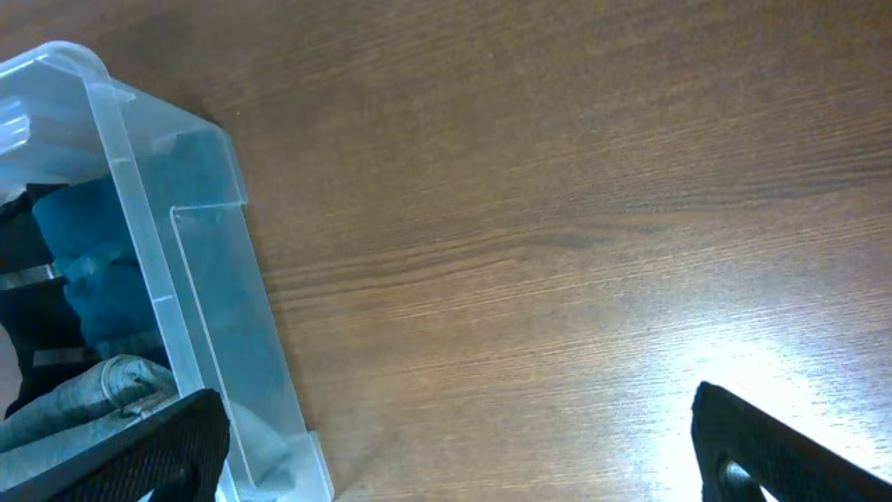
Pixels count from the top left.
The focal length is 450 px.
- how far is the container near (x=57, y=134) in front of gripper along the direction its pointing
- 24.8 centimetres.
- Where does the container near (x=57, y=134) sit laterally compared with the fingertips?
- 27.4 centimetres left.
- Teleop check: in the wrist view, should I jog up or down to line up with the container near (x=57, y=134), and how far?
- 1.4 centimetres up.
